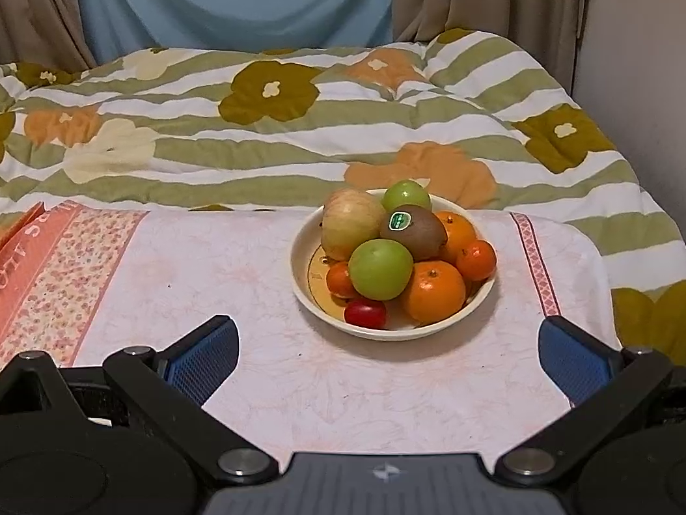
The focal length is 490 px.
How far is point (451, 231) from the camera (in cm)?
45.6
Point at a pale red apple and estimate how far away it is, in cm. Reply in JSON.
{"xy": [350, 222], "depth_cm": 44.9}
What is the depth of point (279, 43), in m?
1.63
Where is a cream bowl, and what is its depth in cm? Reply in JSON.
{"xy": [306, 300], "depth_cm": 41.0}
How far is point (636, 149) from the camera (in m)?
1.23
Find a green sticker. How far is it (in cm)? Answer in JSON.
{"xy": [399, 221], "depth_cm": 43.0}
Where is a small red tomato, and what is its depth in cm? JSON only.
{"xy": [365, 313], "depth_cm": 41.0}
